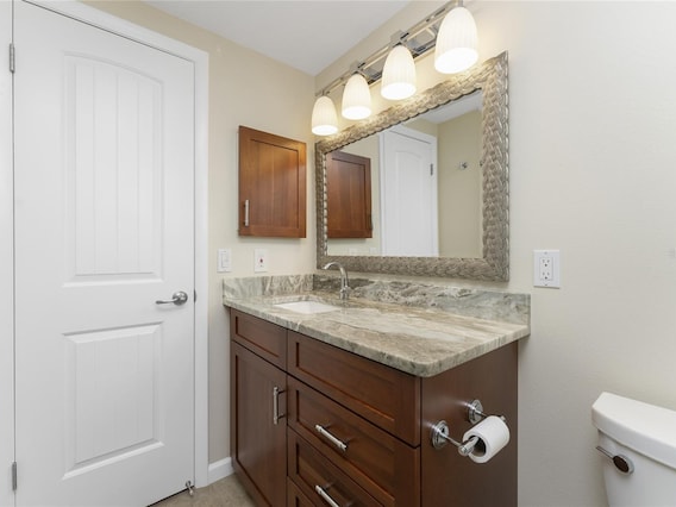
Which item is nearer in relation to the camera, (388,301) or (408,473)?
(408,473)

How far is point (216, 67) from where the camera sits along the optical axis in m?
1.65

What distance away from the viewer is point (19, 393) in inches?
46.4

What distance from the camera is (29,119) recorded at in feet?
3.90

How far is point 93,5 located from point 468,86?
1567 mm

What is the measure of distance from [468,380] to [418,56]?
1.33 metres

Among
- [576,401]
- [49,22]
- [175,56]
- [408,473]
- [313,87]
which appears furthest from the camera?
[313,87]

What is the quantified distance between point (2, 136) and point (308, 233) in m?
1.38

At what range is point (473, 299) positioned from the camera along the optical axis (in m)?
1.25

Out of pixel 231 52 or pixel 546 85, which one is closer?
pixel 546 85

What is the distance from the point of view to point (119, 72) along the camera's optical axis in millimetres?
1373

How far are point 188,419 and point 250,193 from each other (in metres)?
1.17

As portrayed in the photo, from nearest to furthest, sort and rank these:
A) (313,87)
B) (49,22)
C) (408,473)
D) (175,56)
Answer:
(408,473) < (49,22) < (175,56) < (313,87)

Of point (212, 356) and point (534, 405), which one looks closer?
point (534, 405)

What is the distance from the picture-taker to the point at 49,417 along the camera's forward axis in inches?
48.6

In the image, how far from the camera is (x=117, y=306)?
1368mm

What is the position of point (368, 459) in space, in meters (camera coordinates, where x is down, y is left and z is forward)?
(0.55, -0.08, 0.86)

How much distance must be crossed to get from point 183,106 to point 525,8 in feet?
4.75

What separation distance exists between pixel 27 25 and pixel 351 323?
5.39 feet

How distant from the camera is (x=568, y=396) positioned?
3.37 ft

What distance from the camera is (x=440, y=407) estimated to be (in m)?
0.81

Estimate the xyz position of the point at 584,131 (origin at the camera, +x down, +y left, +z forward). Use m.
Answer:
(-0.37, -0.74, 0.99)

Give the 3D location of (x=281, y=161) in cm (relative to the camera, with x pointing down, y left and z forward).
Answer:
(-53, 33, 184)
